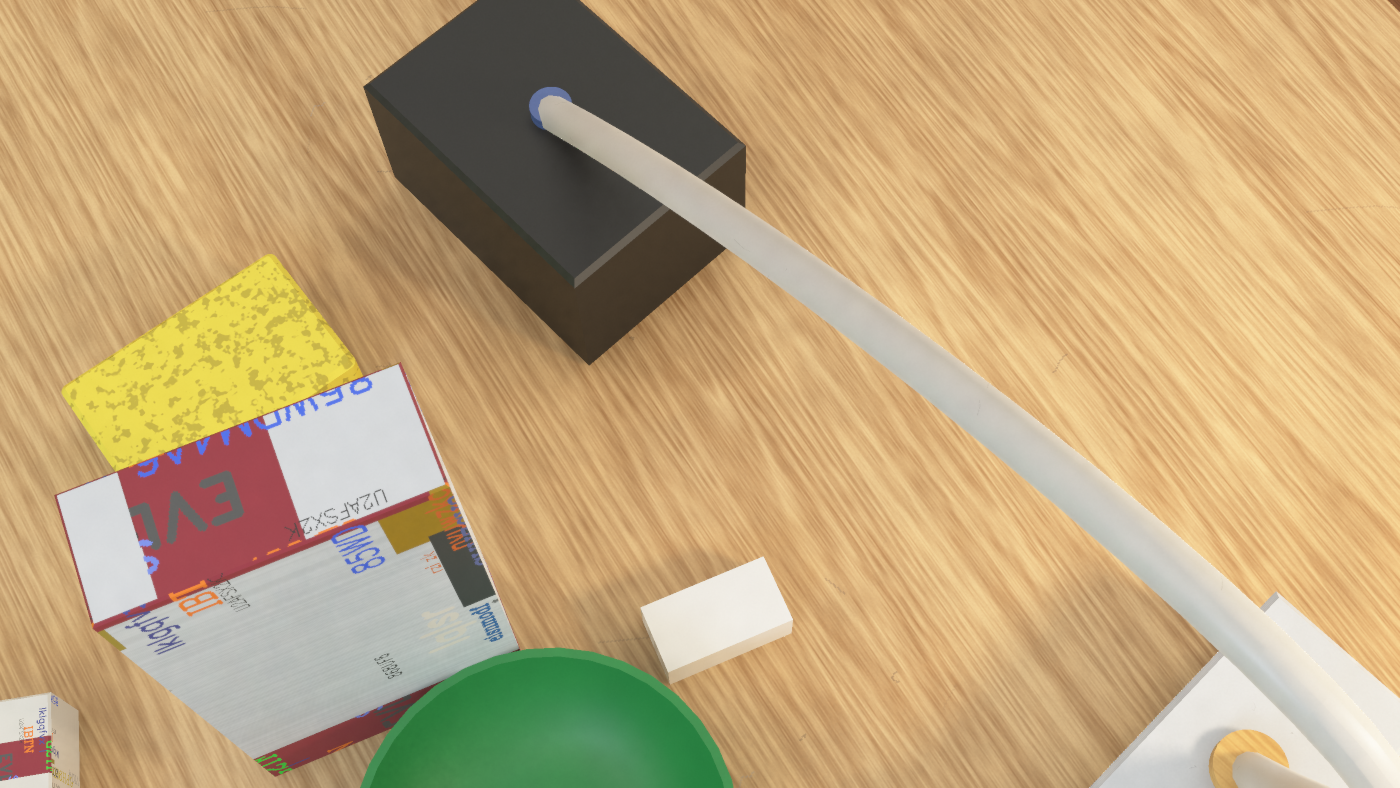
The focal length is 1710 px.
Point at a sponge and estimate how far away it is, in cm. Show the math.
Position in the image: (211, 367)
Edge pixels: (103, 452), (318, 312)
Size in the image = √((318 − 103)² + (452 − 312)²) = 257 px
True size ≈ 8.8 cm
Depth = focal length × true size ÷ size in the image = 1710 × 8.8 ÷ 257 = 58.6 cm
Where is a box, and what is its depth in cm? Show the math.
Position in the image: (292, 571)
Edge pixels: (122, 652), (466, 517)
Size in the image = √((466 − 122)² + (652 − 517)²) = 370 px
True size ≈ 9.2 cm
Depth = focal length × true size ÷ size in the image = 1710 × 9.2 ÷ 370 = 42.5 cm
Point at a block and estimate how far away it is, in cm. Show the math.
Position in the image: (717, 620)
Edge pixels: (654, 646), (779, 593)
Size in the image = √((779 − 654)² + (646 − 593)²) = 136 px
True size ≈ 4.6 cm
Depth = focal length × true size ÷ size in the image = 1710 × 4.6 ÷ 136 = 57.8 cm
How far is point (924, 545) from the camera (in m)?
0.606
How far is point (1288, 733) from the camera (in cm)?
52.6
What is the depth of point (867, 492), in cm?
61.4
